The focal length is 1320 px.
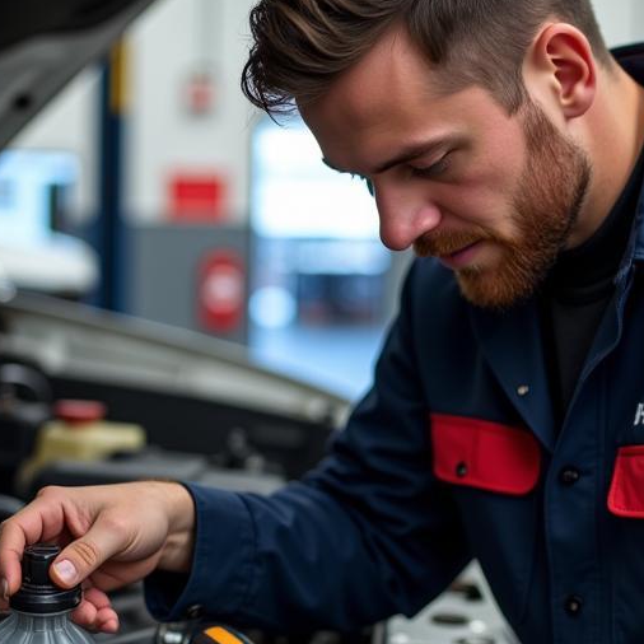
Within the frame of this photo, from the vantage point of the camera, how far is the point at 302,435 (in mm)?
2142

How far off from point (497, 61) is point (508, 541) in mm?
450

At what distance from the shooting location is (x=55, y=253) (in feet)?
16.5

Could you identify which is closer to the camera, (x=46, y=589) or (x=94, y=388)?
(x=46, y=589)

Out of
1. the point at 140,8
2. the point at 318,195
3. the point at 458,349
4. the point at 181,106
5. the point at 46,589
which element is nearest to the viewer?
the point at 46,589

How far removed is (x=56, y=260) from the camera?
489 centimetres

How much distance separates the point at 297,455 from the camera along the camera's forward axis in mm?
2128

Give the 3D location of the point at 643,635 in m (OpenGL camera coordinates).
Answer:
(0.28, -0.27, -1.11)

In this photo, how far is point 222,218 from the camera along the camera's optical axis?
8406 mm

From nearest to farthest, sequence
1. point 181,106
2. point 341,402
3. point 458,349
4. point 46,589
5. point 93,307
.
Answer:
point 46,589, point 458,349, point 341,402, point 93,307, point 181,106

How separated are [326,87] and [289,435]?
3.60ft

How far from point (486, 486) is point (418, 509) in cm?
15

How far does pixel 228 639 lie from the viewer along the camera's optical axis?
112 cm

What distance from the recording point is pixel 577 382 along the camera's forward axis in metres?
1.20

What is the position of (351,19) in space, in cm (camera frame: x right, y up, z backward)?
(3, 25, -110)

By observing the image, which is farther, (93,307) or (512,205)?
(93,307)

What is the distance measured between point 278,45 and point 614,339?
0.38m

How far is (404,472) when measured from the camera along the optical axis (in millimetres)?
1419

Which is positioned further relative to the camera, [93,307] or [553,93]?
[93,307]

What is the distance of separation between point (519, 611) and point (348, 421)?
1.08ft

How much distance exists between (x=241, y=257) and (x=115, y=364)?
5652 millimetres

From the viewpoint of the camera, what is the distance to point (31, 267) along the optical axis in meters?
4.71

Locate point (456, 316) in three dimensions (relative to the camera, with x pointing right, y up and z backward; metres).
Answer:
(0.14, 0.01, -1.39)
